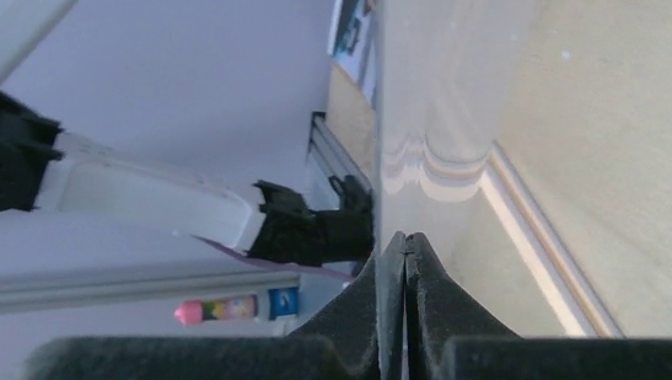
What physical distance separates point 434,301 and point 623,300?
0.255 metres

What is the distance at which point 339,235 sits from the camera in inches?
24.18

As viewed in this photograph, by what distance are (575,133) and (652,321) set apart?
0.402ft

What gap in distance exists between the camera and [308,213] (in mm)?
602

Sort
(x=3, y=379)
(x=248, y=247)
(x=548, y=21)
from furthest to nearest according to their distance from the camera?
(x=3, y=379)
(x=248, y=247)
(x=548, y=21)

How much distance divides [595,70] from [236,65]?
588 millimetres

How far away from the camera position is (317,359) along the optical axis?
0.114 ft

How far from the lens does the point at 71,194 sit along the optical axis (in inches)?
19.65

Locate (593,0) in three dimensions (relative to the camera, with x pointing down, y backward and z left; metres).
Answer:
(-0.116, -0.305, -0.157)

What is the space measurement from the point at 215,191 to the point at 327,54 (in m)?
0.364

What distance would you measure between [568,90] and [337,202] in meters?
0.478

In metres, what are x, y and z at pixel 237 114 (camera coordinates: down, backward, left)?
(-0.114, -0.841, 0.146)

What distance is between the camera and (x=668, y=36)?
0.257 m

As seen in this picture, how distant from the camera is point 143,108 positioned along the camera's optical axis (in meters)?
0.798

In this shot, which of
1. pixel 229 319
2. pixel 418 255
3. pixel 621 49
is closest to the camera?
pixel 418 255

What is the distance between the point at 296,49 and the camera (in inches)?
32.01

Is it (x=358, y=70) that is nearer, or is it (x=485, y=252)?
(x=485, y=252)

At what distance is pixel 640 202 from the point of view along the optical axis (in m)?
0.278

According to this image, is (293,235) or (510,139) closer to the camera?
(510,139)

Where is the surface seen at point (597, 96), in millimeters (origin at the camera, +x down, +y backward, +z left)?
(-57, -306, -159)

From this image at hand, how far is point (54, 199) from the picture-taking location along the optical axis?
19.43 inches

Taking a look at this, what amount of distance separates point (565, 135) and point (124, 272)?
31.01 inches

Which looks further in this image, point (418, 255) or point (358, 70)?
point (358, 70)
